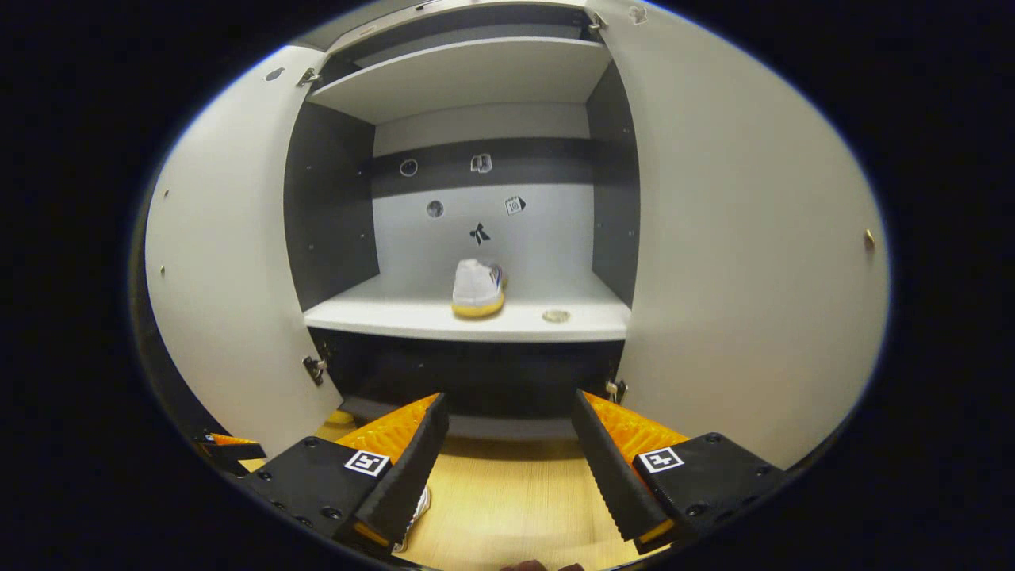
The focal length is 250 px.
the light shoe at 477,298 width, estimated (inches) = 2.1
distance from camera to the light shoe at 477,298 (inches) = 10.4
